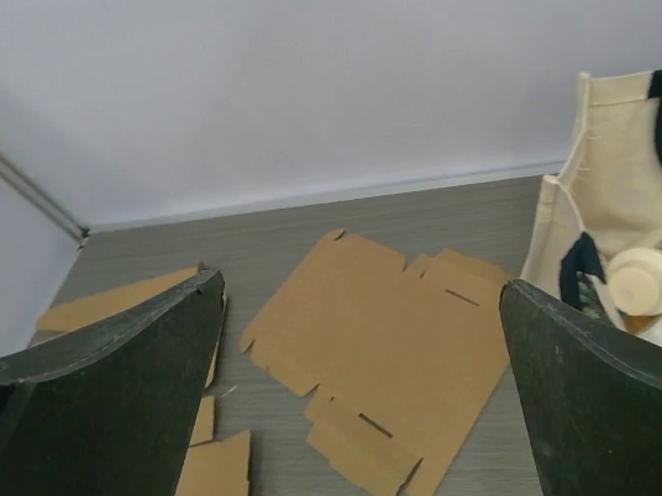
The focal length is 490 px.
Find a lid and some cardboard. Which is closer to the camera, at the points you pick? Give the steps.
Lid: pixel (636, 286), depth ≈ 44.1 cm
Cardboard: pixel (398, 346), depth ≈ 61.3 cm
Compare the depths: 44.1 < 61.3
Closer to the camera: lid
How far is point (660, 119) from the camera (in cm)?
46.4
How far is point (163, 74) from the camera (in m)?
0.701
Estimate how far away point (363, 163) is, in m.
0.804
